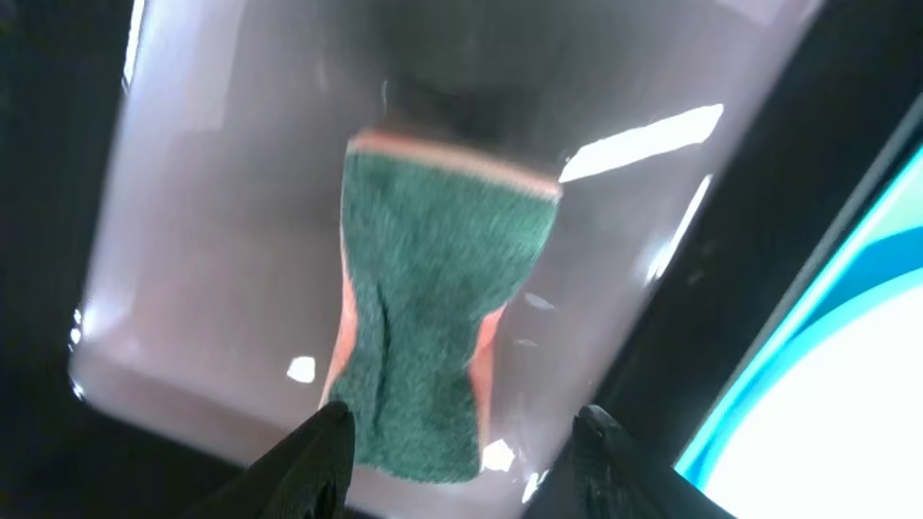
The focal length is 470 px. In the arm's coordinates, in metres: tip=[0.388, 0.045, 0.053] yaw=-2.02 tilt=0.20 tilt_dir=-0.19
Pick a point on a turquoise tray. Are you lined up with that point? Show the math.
Turquoise tray: at (835, 296)
Going straight down, the gripper lands at: (465, 357)
Gap right in the picture ≈ 0.102 m
Gap up in the picture ≈ 0.016 m
Picture right, in the arm's axes = (cos(yaw), sin(yaw)) = (cos(-2.02), sin(-2.02)) = (-0.434, -0.901)
Picture up, in the arm's axes = (-sin(yaw), cos(yaw)) = (0.901, -0.434)
Move = gap right × picture right + gap up × picture up = 0.102 × (-0.434, -0.901) + 0.016 × (0.901, -0.434) = (-0.030, -0.099) m
New position = tip + move = (0.388, 0.045) + (-0.030, -0.099) = (0.358, -0.054) m
Distance to move = √((-0.030)² + (-0.099)²) = 0.103 m
Lined up (within 0.02 m)? 0.103 ≥ 0.02, so no
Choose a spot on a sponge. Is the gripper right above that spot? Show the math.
Sponge: at (433, 319)
Going straight down, the gripper lands at: (465, 357)
Gap right in the picture ≈ -0.009 m
Gap up in the picture ≈ 0.011 m
Picture right, in the arm's axes = (cos(yaw), sin(yaw)) = (cos(-2.02), sin(-2.02)) = (-0.434, -0.901)
Picture up, in the arm's axes = (-sin(yaw), cos(yaw)) = (0.901, -0.434)
Move = gap right × picture right + gap up × picture up = -0.009 × (-0.434, -0.901) + 0.011 × (0.901, -0.434) = (0.014, 0.003) m
New position = tip + move = (0.388, 0.045) + (0.014, 0.003) = (0.402, 0.048) m
Distance to move = √(0.014² + 0.003²) = 0.014 m
Lined up (within 0.02 m)? 0.014 < 0.02, so yes
